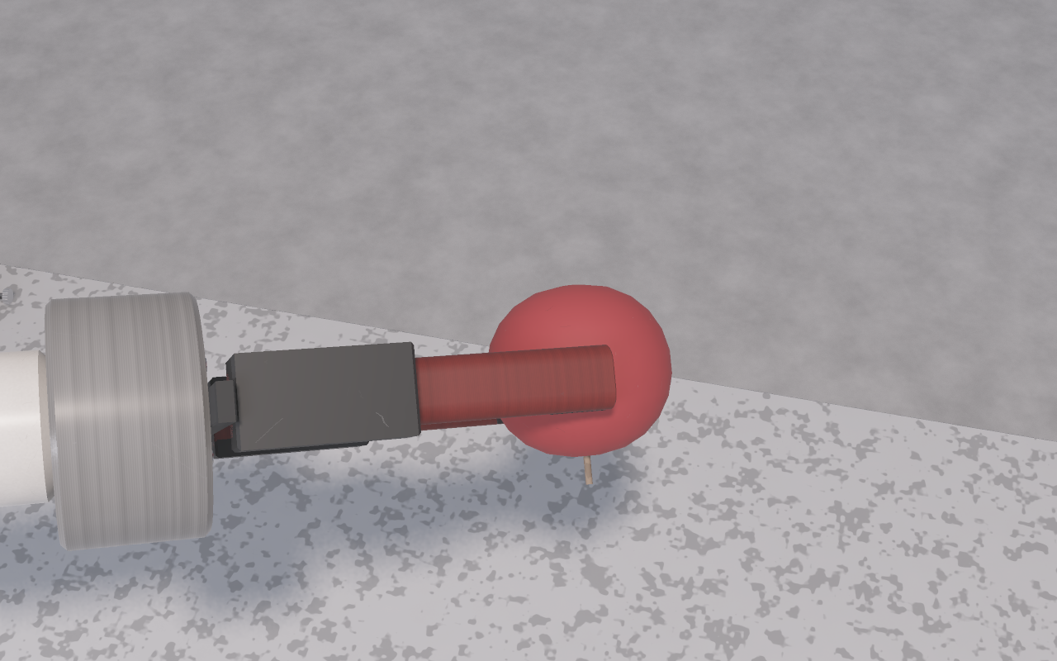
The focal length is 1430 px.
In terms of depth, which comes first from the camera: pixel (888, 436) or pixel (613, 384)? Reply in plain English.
Of the two, pixel (888, 436) and pixel (613, 384), the one nearest the camera is pixel (613, 384).
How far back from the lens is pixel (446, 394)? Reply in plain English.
The camera's distance to pixel (446, 394) comes out to 453 millimeters.
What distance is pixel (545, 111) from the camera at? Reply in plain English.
Seen from the camera, pixel (545, 111) lies at a depth of 1990 millimeters.
